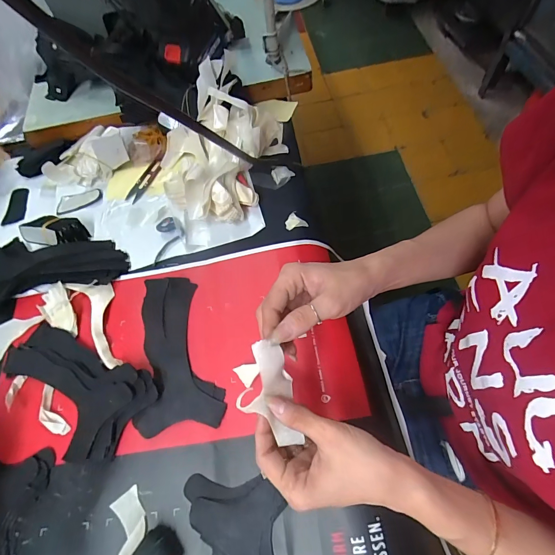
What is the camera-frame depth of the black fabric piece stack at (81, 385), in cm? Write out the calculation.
Opposite edges: (11, 346), (124, 429)
Real size parallel to the image plane ≈ 16.7 cm
Size in pixels = √((124 - 11)² + (429 - 346)²) = 140 px
Focal length ≈ 340 px
Distance from the camera = focal length · real size / size in pixels = 340 · 16.7 / 140 = 40.6 cm
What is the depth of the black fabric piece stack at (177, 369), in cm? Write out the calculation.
Opposite edges: (160, 278), (181, 422)
Real size parallel to the image plane ≈ 18.3 cm
Size in pixels = √((181 - 160)² + (422 - 278)²) = 146 px
Distance from the camera = focal length · real size / size in pixels = 340 · 18.3 / 146 = 42.6 cm
